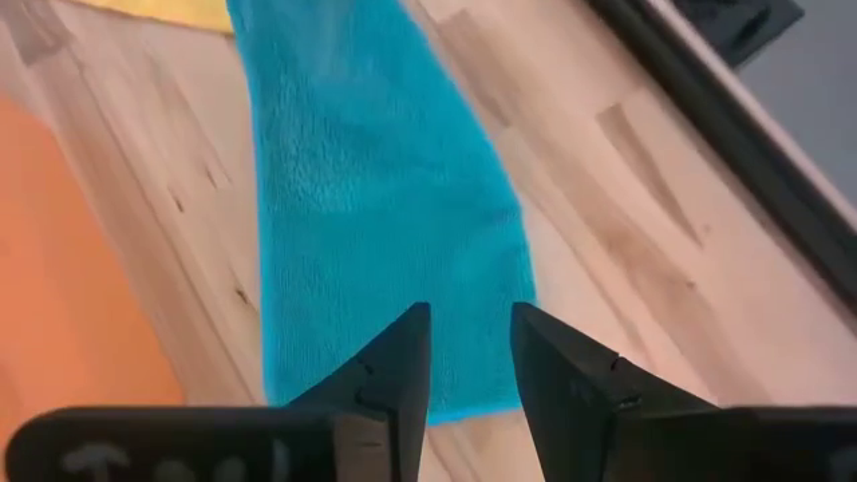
1. Does the end effector need a leftward or rightward shift to align with the teal towel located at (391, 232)?
left
2. How deep is the teal towel relative to the fingertips, in the gripper's pointing direction in cm?
15.9
